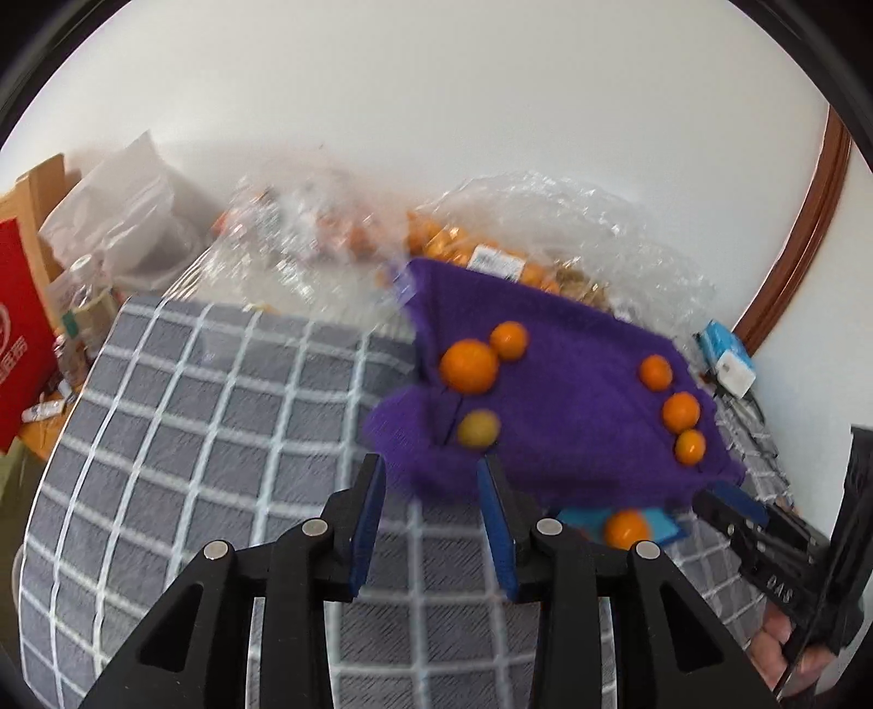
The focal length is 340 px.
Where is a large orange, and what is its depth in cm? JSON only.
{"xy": [468, 365], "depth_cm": 22.1}
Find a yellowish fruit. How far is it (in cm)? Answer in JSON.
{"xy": [480, 427], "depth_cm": 19.7}
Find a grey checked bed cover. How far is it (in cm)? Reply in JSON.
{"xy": [213, 422], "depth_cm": 17.2}
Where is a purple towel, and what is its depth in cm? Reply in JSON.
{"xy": [583, 434], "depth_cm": 24.3}
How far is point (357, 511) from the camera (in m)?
0.081
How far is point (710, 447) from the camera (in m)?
0.254
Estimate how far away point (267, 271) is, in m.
0.237
